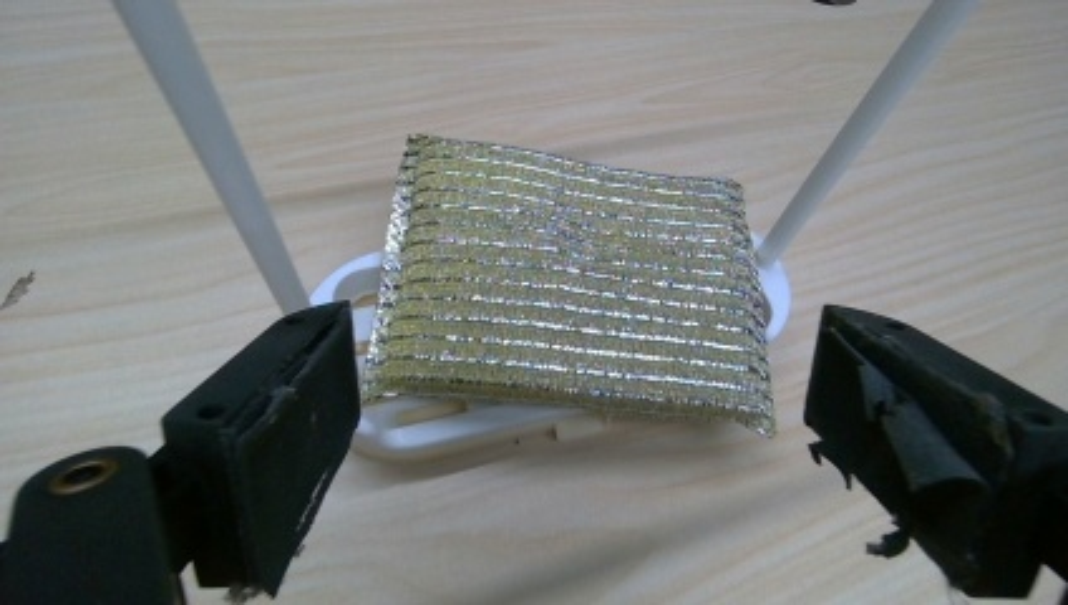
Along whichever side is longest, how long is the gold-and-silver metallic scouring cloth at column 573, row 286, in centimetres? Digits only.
12.6
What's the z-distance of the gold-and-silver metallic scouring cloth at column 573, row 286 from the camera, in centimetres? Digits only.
16.9
